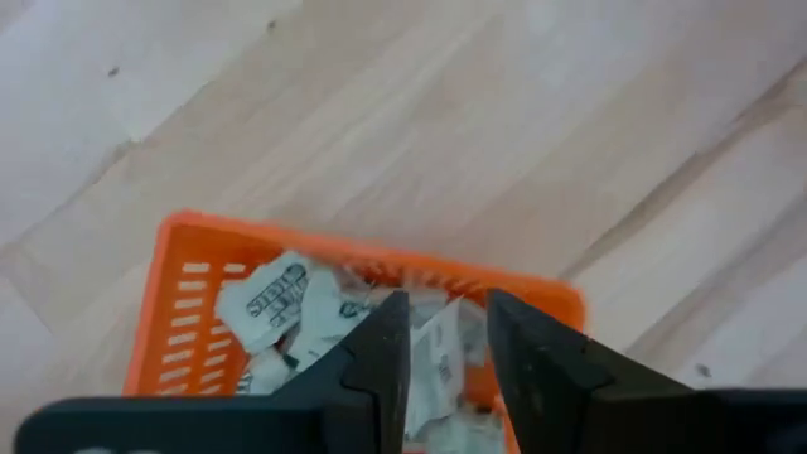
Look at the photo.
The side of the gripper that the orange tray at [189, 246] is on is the left.
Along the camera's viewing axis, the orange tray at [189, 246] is 15cm out.
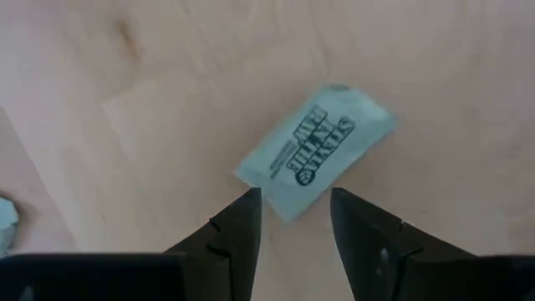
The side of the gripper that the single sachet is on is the right.
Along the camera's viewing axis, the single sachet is 12cm out.
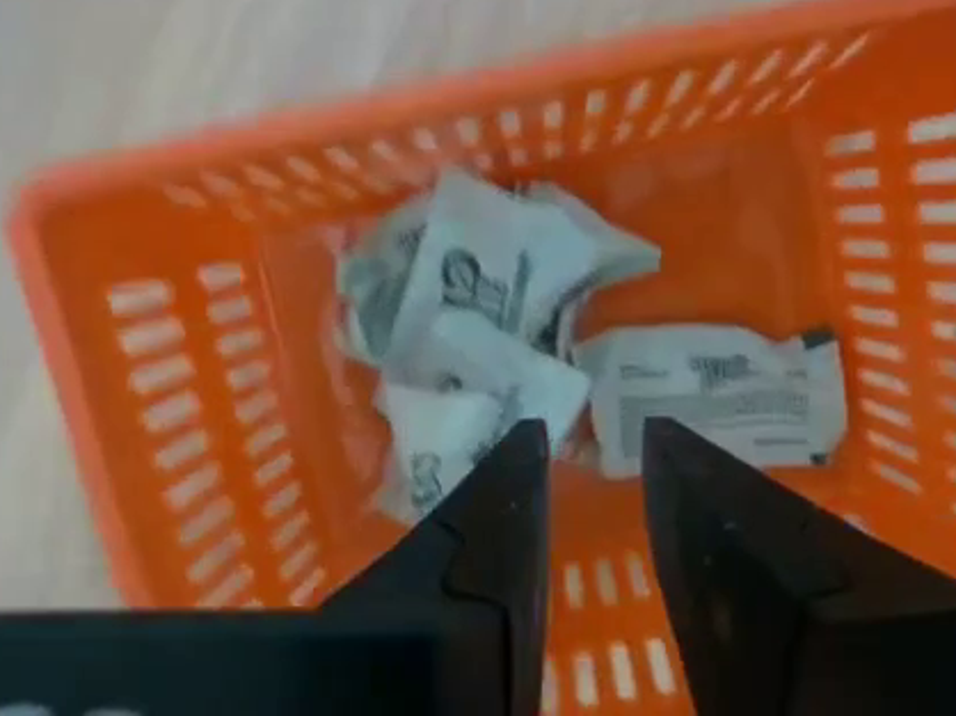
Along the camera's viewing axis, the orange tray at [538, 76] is 11cm out.
